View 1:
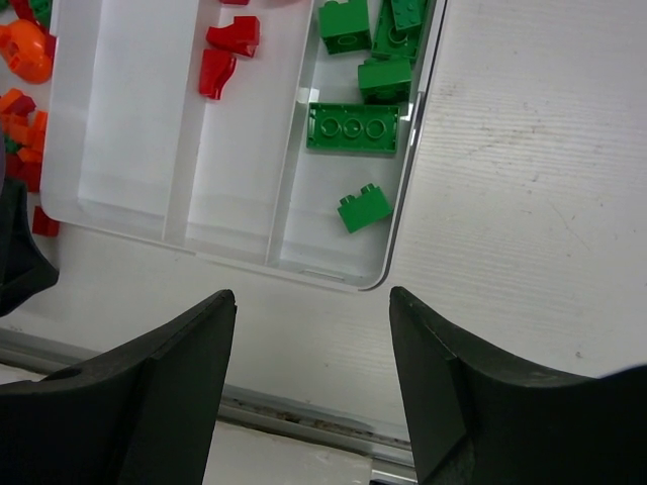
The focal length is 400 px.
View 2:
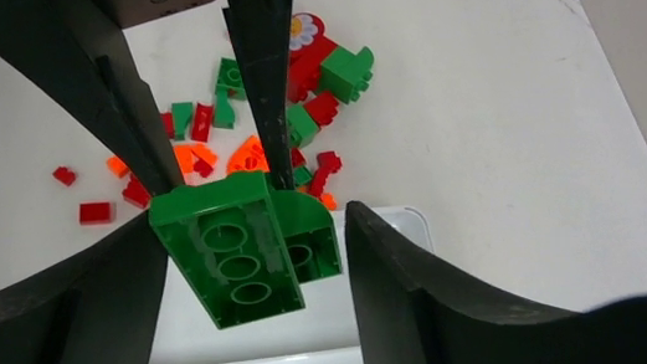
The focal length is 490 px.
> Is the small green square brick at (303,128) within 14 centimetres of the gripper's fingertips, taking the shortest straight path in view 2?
No.
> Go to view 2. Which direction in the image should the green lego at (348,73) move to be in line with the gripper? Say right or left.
Left.
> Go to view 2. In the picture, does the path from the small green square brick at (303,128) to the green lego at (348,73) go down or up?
Up.
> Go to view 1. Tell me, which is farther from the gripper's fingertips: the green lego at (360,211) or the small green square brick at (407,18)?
The small green square brick.
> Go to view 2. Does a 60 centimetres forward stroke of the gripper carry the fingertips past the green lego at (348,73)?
Yes.
